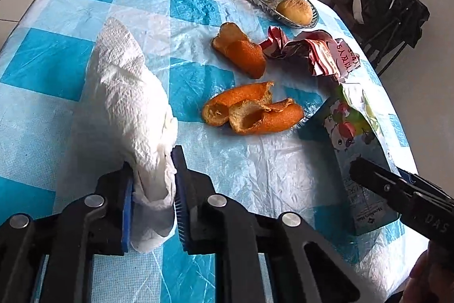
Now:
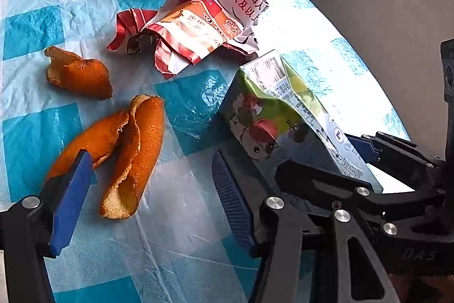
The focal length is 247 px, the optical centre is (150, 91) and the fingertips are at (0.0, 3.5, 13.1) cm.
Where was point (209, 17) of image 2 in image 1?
[330, 54]
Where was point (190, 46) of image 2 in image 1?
[324, 63]
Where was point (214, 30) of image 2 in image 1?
[333, 62]
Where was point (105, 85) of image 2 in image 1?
[262, 67]
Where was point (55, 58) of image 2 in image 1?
[223, 34]
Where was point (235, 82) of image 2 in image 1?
[331, 97]
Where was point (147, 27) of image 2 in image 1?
[294, 42]
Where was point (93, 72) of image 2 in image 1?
[257, 54]
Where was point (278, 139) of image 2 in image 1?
[355, 138]
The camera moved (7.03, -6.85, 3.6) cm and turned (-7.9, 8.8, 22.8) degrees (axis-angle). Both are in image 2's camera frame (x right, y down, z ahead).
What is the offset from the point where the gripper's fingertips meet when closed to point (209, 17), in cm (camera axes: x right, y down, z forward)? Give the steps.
Match in image 1: (330, 54)
Lens distortion: too large to triangulate
Depth ≈ 16.5 cm
Right of the camera ≈ 4.2 cm
Down from the camera ≈ -5.2 cm
From the fingertips = (right, down, depth) − fingertips = (4.2, -5.2, 16.5) − (0.0, 3.5, 13.1) = (4.2, -8.7, 3.4) cm
Would the fingertips close on that exact spot? no
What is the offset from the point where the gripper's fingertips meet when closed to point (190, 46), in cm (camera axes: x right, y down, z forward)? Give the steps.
Match in image 1: (324, 63)
Lens distortion: too large to triangulate
Depth ≈ 13.9 cm
Right of the camera ≈ 2.4 cm
Down from the camera ≈ -2.6 cm
From the fingertips = (right, down, depth) − fingertips = (2.4, -2.6, 13.9) − (0.0, 3.5, 13.1) = (2.4, -6.1, 0.8) cm
Would the fingertips close on that exact spot? no
